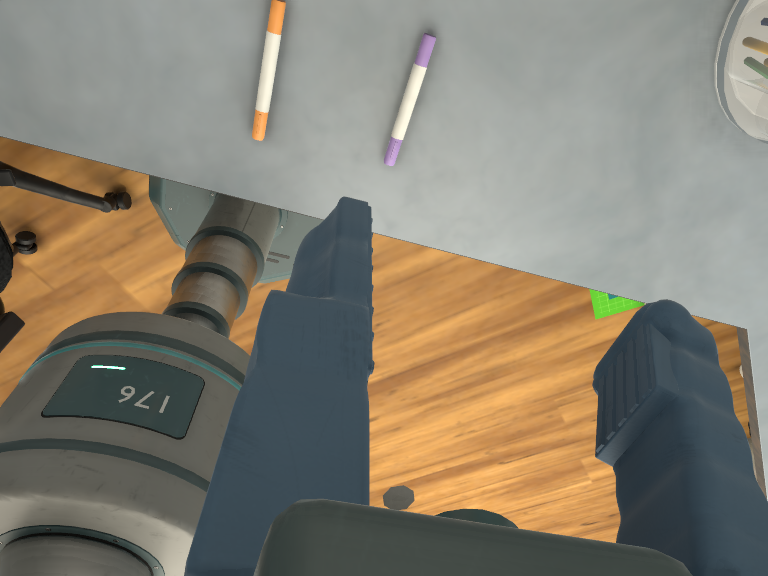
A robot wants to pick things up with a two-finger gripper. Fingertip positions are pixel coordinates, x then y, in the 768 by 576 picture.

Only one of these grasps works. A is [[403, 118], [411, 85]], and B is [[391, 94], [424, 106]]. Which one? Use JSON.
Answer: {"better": "B", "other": "too_narrow"}

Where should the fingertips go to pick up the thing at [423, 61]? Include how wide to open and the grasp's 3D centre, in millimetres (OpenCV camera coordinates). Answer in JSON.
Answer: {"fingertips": [[391, 97], [422, 107]], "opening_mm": 36, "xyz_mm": [26, -210, 554]}

